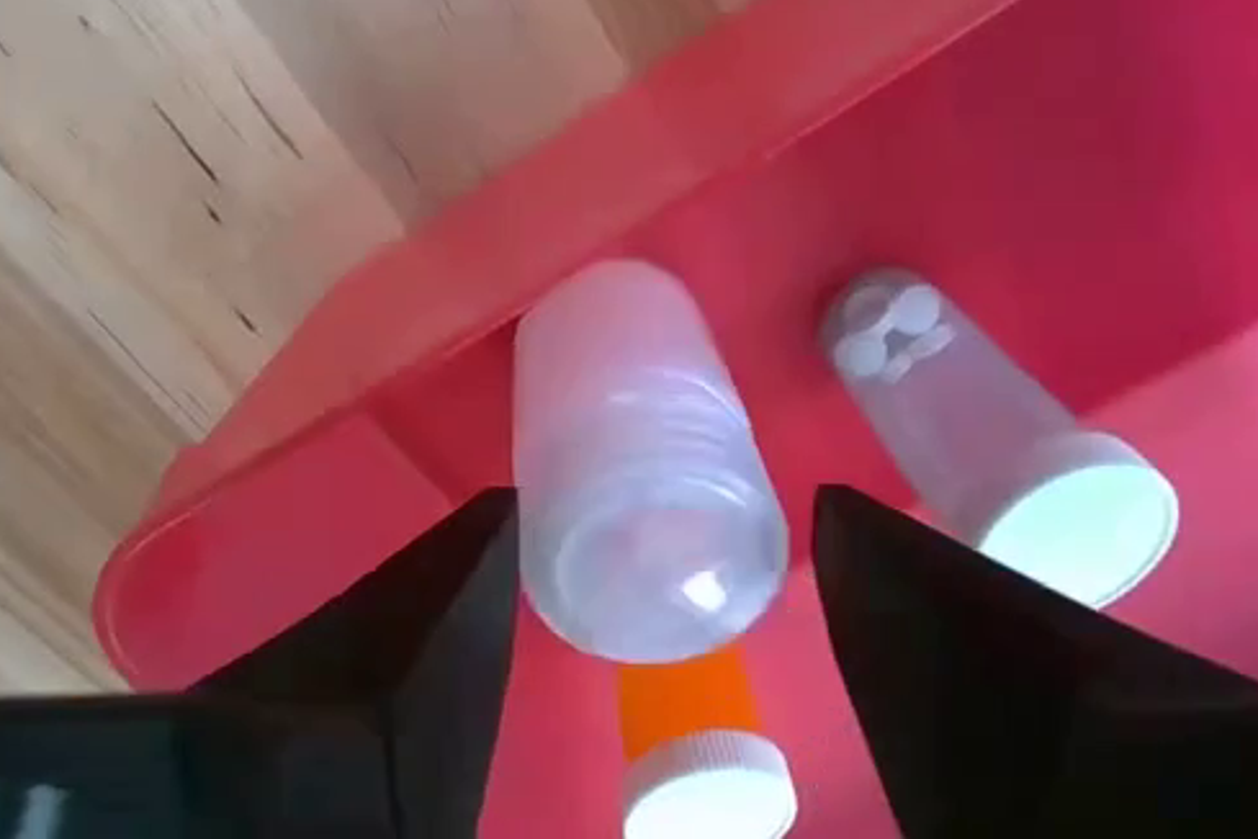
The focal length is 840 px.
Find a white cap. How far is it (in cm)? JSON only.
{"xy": [1071, 521], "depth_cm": 10.4}
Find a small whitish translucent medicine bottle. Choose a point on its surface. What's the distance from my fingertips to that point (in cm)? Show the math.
Where the fingertips would meet: at (679, 517), depth ≈ 10.9 cm
Small whitish translucent medicine bottle: at (652, 528), depth ≈ 9.2 cm
Forward = object depth - fingertip depth = 9.2 - 10.9 = -1.7 cm
Right of the fingertips ≈ -0.5 cm
Down from the fingertips ≈ -0.2 cm
Straight-line distance = √(forward² + right² + down²) = √((-1.7)² + (-0.5)² + (-0.2)²) = 1.8 cm
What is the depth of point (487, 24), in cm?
12.7
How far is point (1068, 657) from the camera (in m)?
0.062
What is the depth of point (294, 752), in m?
0.045
